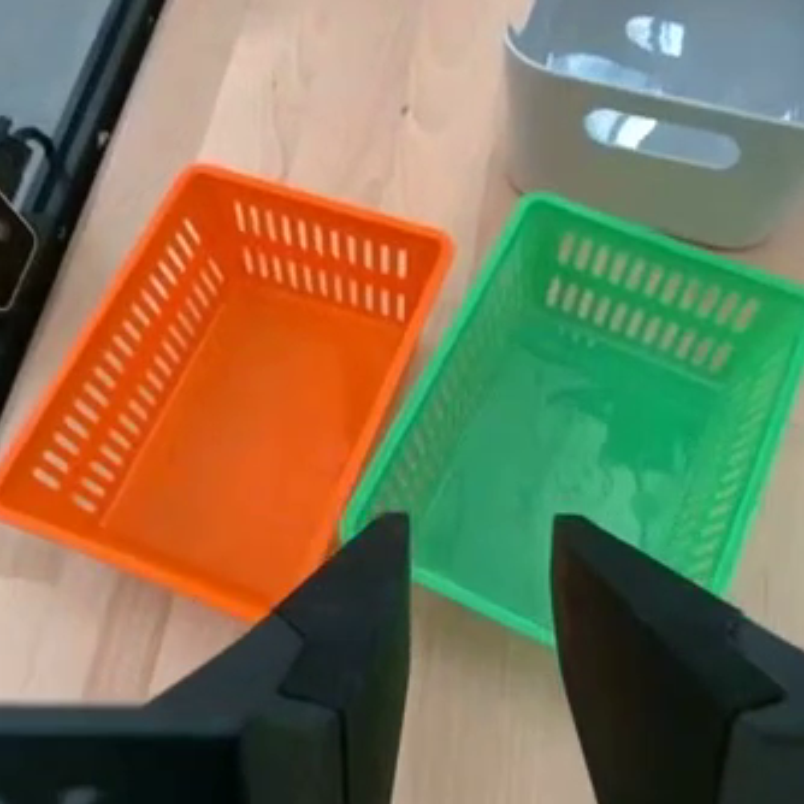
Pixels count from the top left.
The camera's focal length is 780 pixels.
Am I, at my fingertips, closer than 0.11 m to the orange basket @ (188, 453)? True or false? False
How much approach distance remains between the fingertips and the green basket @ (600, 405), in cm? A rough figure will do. 21 cm
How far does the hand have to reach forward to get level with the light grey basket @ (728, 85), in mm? 323 mm
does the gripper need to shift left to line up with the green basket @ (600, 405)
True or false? False
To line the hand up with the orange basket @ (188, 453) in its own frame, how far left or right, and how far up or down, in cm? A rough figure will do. 10 cm left / 6 cm down
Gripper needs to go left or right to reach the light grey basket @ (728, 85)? Right
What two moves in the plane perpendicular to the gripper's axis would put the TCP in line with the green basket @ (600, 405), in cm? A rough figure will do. 7 cm right / 4 cm down
